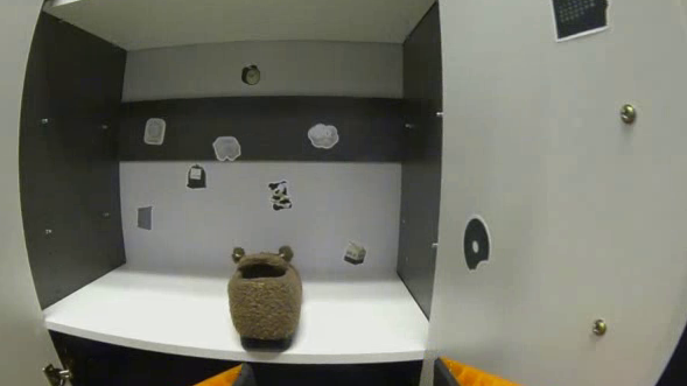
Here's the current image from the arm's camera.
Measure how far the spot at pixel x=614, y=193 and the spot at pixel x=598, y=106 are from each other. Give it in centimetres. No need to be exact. It comes to 4 cm.
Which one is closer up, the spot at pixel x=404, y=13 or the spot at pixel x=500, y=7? The spot at pixel x=500, y=7 is closer to the camera.
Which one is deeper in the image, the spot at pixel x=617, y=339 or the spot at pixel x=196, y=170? My answer is the spot at pixel x=196, y=170.
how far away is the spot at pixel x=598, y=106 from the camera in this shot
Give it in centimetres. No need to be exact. 14 cm from the camera.
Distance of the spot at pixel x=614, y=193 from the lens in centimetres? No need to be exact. 13 cm from the camera.
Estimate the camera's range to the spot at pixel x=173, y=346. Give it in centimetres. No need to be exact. The spot at pixel x=173, y=346 sits about 36 cm away.
